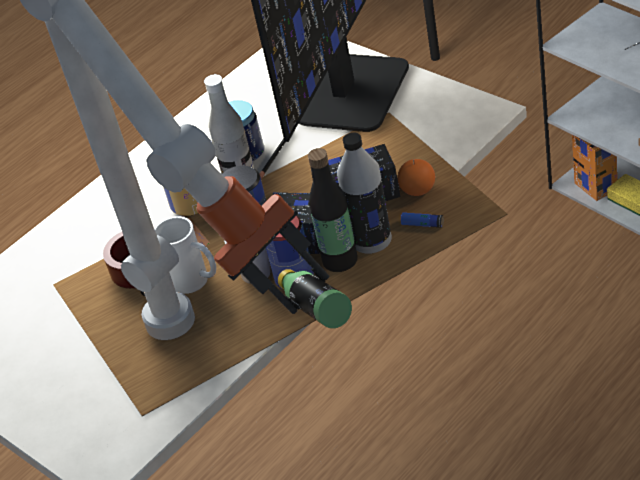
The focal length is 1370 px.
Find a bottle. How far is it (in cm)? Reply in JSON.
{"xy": [364, 196], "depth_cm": 220.8}
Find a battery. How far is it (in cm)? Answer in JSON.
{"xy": [422, 220], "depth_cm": 230.6}
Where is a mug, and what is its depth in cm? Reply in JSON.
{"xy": [188, 254], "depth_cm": 224.4}
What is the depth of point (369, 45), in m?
4.169
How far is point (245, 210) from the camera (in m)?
1.818
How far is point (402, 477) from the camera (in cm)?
298.2
